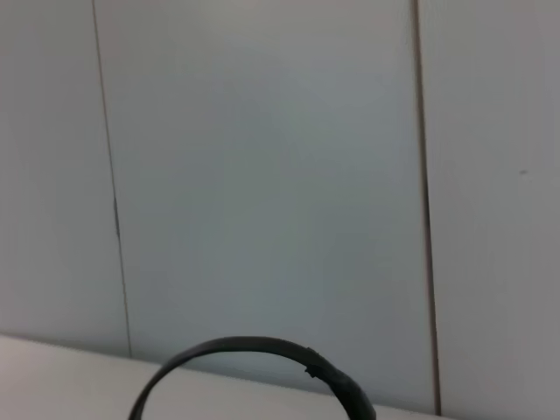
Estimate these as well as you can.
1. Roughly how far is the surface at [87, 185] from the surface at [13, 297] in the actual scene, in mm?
236 mm
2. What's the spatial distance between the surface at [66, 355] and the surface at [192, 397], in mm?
246 mm
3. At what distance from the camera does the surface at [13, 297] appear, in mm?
782 mm
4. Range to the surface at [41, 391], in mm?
575 mm
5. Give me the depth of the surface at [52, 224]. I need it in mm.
722 mm
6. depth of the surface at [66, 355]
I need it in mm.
693 mm
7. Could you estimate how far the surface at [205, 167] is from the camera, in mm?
588 mm
